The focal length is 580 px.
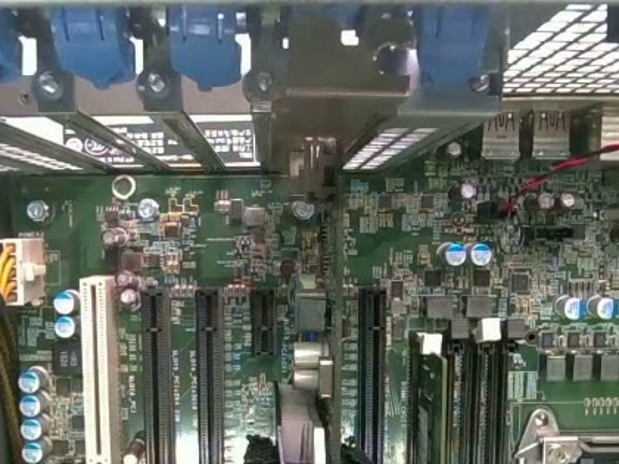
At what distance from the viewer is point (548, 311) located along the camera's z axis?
0.743 feet

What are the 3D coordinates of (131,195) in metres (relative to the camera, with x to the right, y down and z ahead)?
(-0.067, -0.014, 0.216)

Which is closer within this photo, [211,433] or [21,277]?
[21,277]

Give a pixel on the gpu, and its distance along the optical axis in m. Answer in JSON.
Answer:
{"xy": [304, 430], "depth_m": 0.137}

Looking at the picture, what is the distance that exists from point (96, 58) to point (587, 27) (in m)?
0.098

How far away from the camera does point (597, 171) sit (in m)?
0.227

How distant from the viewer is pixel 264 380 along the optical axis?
0.219m

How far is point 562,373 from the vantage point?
8.63 inches

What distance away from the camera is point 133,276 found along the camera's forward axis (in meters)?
0.210

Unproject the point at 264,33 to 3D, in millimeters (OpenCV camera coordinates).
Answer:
(-9, -37, 111)

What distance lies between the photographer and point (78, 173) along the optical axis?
21.1 centimetres

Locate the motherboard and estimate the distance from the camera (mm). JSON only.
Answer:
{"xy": [543, 276], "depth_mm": 226}

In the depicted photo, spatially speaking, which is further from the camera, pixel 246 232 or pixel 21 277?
pixel 246 232

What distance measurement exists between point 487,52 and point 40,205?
0.169 m

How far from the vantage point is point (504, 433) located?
22.1 centimetres

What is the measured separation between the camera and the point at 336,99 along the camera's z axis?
0.115m

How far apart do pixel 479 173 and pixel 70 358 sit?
0.554 feet

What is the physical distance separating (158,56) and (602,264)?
0.189m

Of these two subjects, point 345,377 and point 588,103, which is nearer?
point 588,103
